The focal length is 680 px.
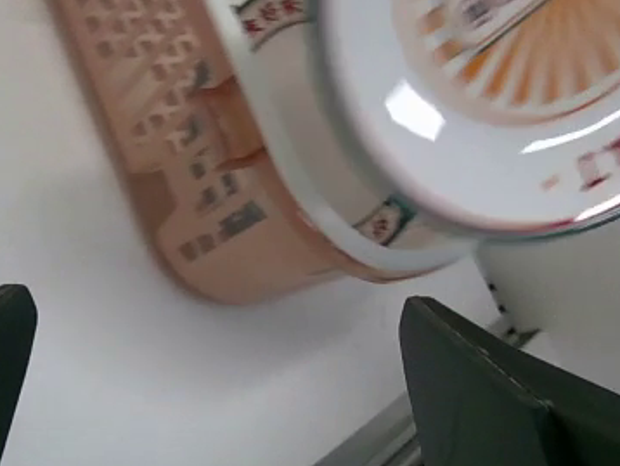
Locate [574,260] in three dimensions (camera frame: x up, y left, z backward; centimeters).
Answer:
(-3.3, -31.5, -85.0)

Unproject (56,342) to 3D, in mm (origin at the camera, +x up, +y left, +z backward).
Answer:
(-66, 153, -398)

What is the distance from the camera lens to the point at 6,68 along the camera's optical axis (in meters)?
0.44

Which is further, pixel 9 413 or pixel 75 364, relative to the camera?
pixel 75 364

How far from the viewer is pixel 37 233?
0.41 m

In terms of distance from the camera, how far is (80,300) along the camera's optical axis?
42.0 cm

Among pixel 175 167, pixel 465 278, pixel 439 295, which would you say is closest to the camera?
pixel 175 167

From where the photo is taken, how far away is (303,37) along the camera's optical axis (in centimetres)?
46.6

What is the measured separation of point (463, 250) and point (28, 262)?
28.0 cm

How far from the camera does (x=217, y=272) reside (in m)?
0.45

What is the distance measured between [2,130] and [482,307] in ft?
1.89

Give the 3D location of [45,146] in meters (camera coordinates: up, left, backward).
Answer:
(0.058, 0.178, -0.443)

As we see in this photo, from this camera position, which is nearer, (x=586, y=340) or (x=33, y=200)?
(x=33, y=200)

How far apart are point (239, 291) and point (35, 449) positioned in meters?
0.16

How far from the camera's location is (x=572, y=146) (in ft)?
0.95

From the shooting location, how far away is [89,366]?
0.41m

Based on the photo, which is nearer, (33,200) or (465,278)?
(33,200)

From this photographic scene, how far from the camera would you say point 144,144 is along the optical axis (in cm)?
44.9

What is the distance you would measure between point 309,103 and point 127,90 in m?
0.12

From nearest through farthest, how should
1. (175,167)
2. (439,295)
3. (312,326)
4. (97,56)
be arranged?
(175,167)
(97,56)
(312,326)
(439,295)

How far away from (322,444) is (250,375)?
8.7cm

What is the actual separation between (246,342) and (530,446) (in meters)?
0.44

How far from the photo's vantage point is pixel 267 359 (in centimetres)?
52.4
